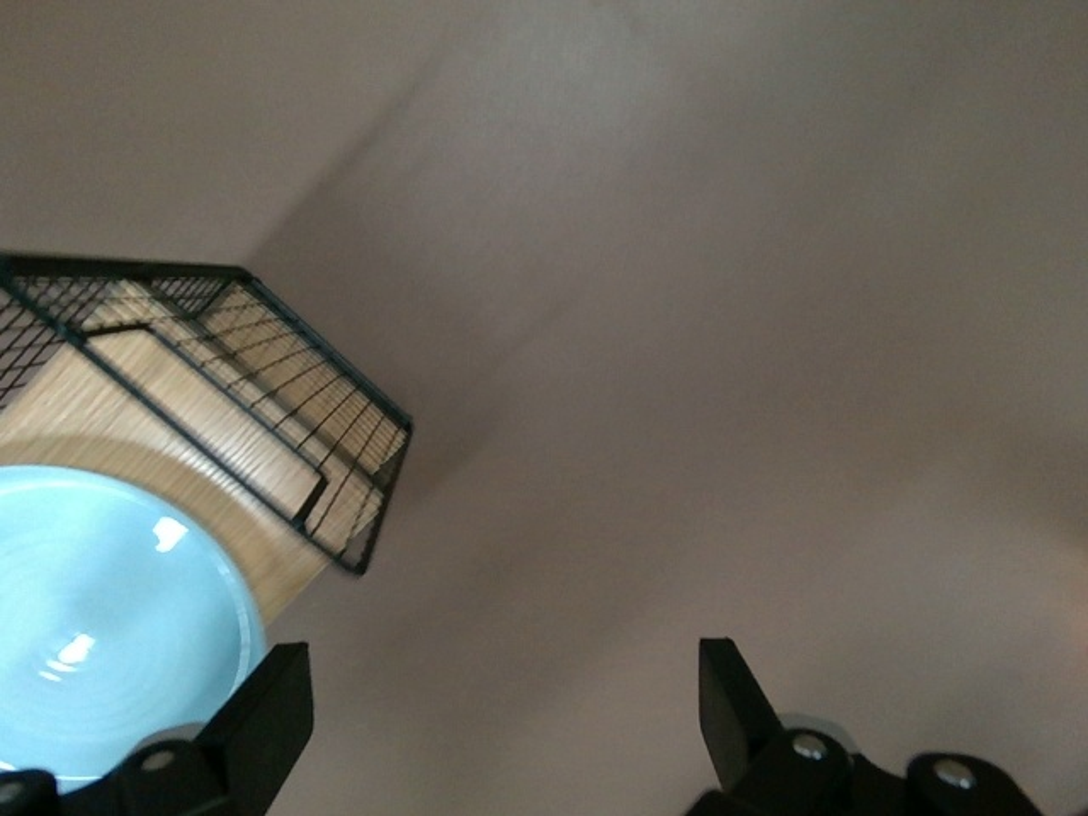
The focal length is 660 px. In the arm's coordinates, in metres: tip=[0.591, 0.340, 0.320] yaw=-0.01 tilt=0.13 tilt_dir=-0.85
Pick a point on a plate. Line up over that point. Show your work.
Plate: pixel (130, 621)
Going straight down, the gripper lands at: (489, 398)
Error right in the picture: about -0.176 m
Error up in the picture: about -0.072 m
Picture right, in the arm's axes = (cos(yaw), sin(yaw)) = (cos(-0.01), sin(-0.01)) = (1.000, -0.010)
Picture up, in the arm's axes = (-sin(yaw), cos(yaw)) = (0.010, 1.000)
Move = error right * picture right + error up * picture up = -0.176 * (1.000, -0.010) + (-0.072) * (0.010, 1.000) = (-0.177, -0.070) m
Target = tip + move = (0.591, 0.340) + (-0.177, -0.070) = (0.414, 0.270) m
Length of the move = sqrt((-0.177)^2 + (-0.070)^2) = 0.190 m
Lined up already (within 0.02 m)? 0.190 >= 0.02, so no
